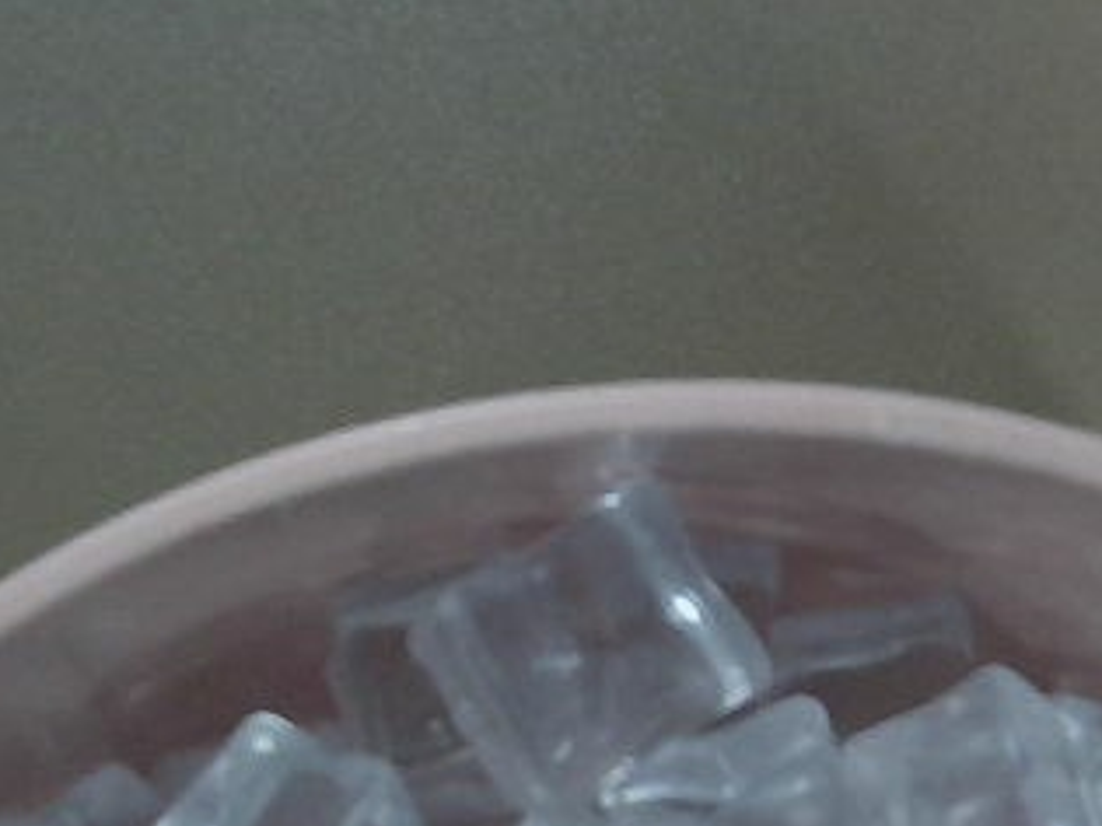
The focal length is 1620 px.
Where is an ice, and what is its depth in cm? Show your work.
Pixel: (540, 631)
Opposite edges: (527, 551), (649, 747)
Apparent size = sqrt((649 - 527)^2 + (747 - 551)^2) = 231 px
Actual size ≈ 2.3 cm
Depth = focal length * actual size / apparent size = 1620 * 2.3 / 231 = 16.1 cm
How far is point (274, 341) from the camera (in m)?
0.22
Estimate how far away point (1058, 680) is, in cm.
18.2
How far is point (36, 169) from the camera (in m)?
0.22
